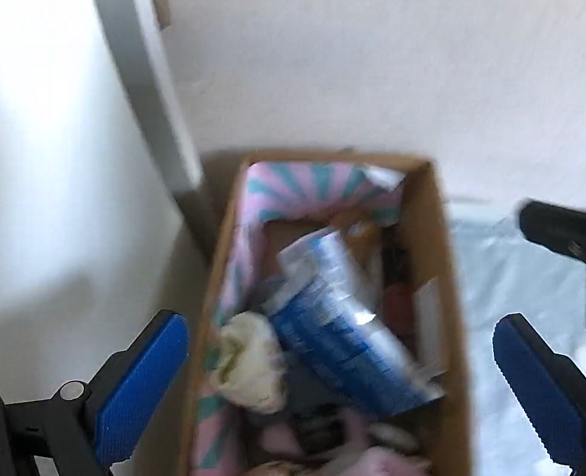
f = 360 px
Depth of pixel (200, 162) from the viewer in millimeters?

About 329 millimeters

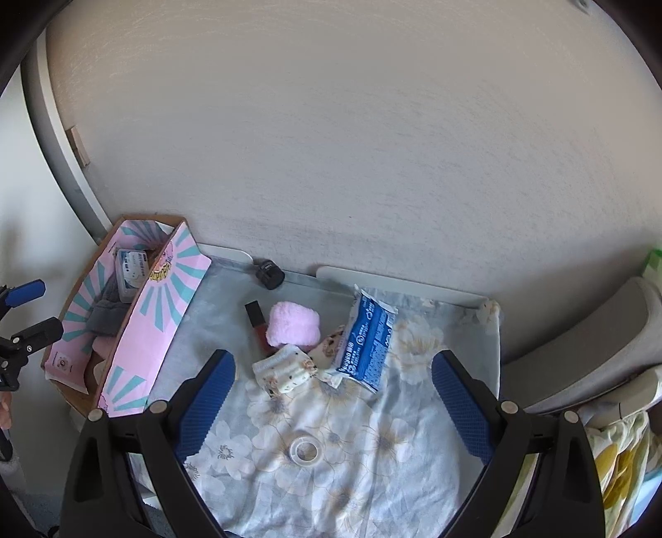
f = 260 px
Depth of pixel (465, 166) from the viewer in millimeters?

About 192 millimeters

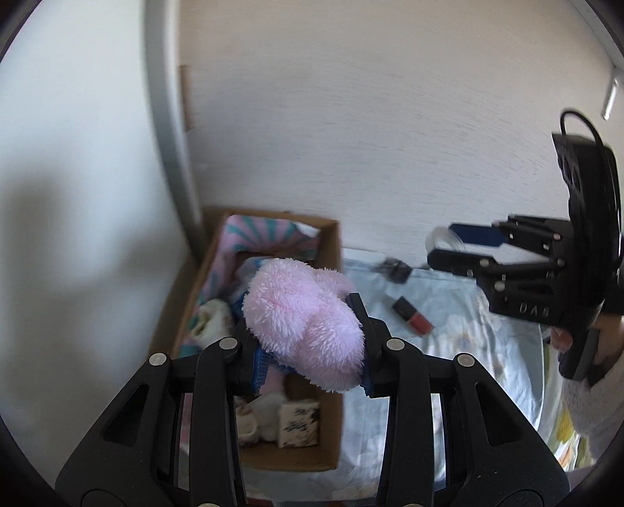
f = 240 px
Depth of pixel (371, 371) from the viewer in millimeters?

About 71 millimeters

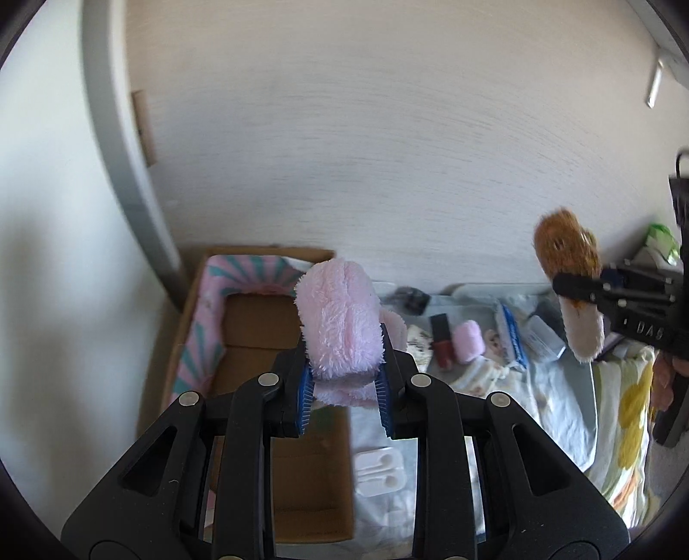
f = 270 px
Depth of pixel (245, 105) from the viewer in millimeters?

About 193 millimeters

